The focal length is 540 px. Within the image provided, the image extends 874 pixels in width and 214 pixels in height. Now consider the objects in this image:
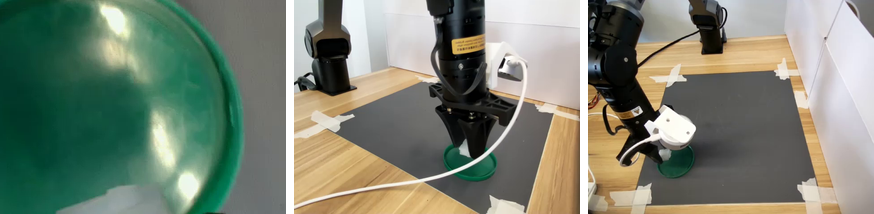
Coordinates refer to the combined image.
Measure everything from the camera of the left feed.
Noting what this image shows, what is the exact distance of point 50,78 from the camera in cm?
14.1

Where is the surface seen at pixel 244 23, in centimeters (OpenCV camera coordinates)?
(2.8, -2.3, 15.4)

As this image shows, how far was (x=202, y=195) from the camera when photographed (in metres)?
0.163

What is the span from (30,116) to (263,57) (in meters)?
0.069

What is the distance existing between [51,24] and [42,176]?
4.3 centimetres

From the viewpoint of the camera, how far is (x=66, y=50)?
0.457 feet

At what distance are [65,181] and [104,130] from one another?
18 mm

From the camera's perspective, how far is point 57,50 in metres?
0.139

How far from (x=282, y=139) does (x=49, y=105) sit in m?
0.074

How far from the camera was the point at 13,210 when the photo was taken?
0.150m

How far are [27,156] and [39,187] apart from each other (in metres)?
0.010

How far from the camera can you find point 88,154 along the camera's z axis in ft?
0.493

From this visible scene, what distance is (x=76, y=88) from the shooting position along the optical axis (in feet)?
0.470

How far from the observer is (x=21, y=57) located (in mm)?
137

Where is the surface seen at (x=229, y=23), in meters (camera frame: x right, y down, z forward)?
(0.024, -0.023, 0.153)

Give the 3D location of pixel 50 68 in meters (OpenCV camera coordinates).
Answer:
(-0.024, -0.010, 0.140)

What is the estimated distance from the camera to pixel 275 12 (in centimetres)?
15.6
